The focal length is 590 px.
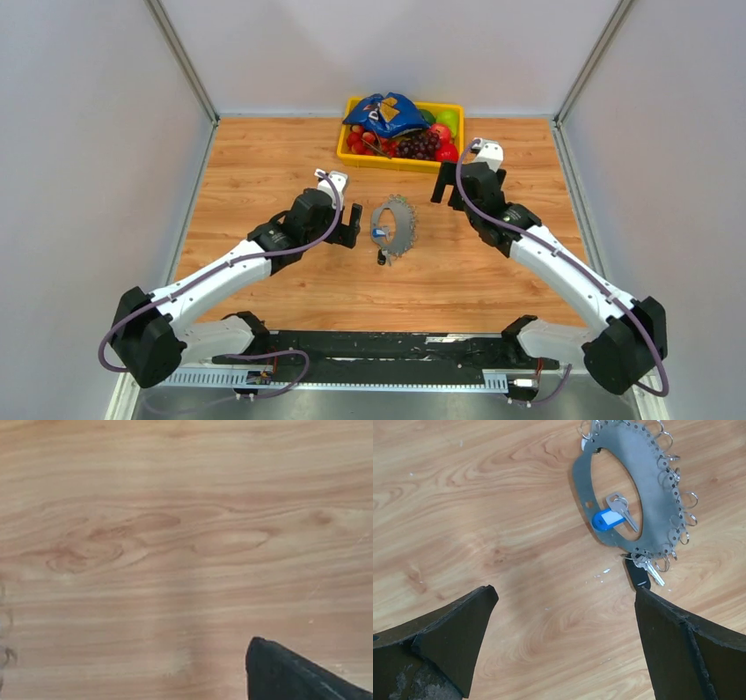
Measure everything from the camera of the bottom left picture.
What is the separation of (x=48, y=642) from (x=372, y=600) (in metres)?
0.182

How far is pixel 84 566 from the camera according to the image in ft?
1.143

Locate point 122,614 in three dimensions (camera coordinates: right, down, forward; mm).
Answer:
(-38, 32, 342)

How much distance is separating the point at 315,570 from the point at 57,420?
181mm

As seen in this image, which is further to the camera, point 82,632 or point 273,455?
point 273,455

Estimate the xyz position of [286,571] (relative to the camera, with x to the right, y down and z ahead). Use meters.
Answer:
(0.054, 0.007, 0.348)

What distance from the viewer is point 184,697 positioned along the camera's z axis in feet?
1.090

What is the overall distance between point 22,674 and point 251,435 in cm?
19.6

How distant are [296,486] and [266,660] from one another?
23.7cm

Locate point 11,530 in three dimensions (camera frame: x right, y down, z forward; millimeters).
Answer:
(-108, -18, 353)

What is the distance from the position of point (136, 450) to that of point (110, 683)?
0.462 ft

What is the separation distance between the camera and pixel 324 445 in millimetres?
365

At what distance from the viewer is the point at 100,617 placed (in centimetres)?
34.2

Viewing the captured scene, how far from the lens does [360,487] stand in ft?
1.179

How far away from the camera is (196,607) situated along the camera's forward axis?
13.53 inches

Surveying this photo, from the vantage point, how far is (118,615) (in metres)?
0.342

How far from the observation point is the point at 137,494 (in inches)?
14.10

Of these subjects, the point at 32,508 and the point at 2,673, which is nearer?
the point at 2,673

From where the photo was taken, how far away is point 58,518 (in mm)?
355

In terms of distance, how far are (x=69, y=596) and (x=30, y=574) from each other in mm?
28
